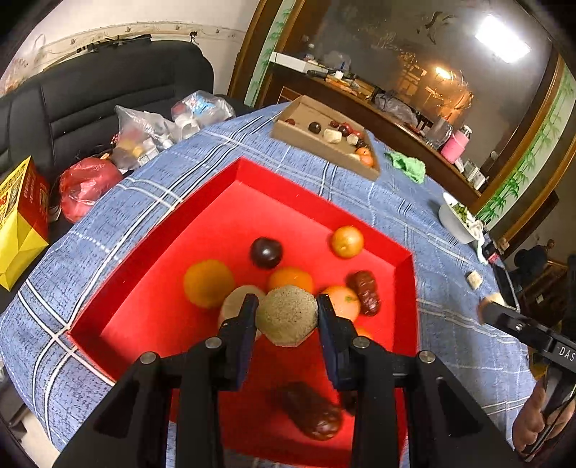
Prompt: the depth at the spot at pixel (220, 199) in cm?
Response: 22.4 centimetres or so.

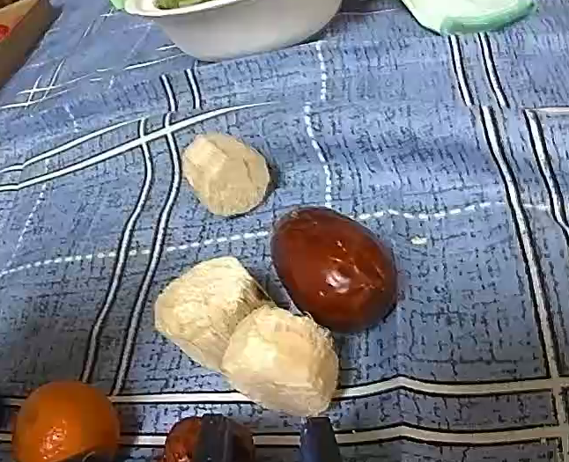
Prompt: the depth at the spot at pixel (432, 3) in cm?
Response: 28.4 centimetres or so.

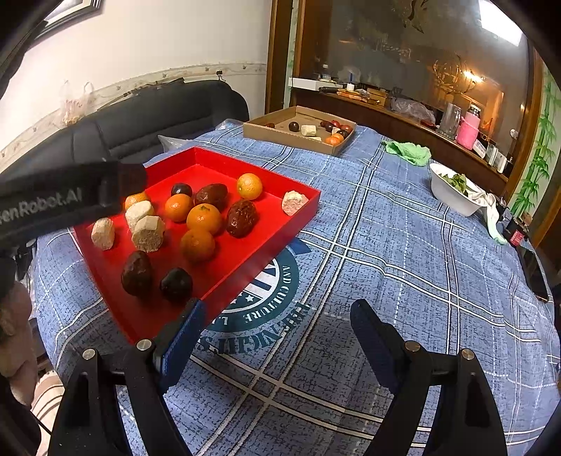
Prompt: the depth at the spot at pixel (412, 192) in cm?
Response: 32.2 centimetres or so.

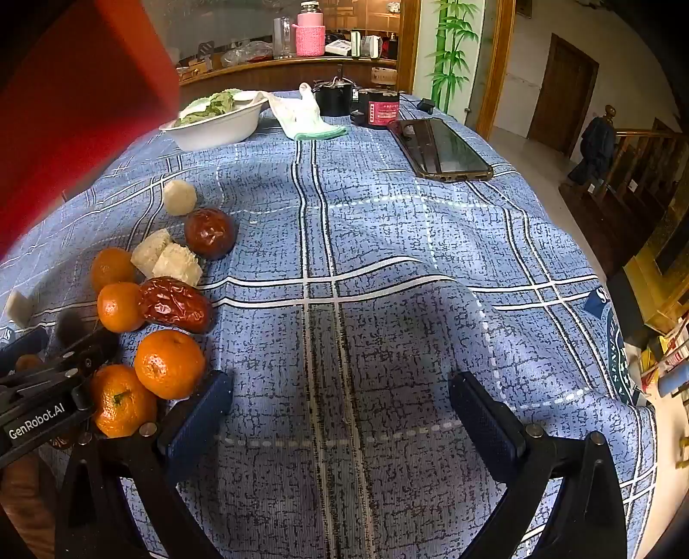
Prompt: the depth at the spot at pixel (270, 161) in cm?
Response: 23.5 centimetres or so.

